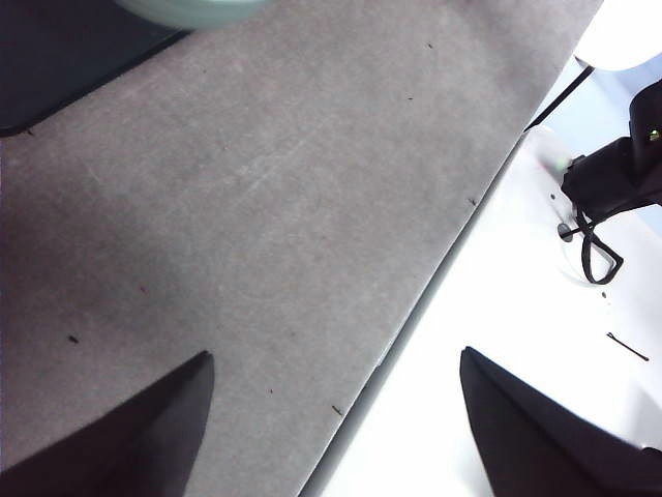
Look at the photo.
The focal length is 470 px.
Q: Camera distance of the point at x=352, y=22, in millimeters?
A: 415
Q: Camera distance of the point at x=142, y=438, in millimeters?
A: 85
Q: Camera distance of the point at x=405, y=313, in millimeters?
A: 346
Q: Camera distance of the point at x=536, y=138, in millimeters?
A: 479
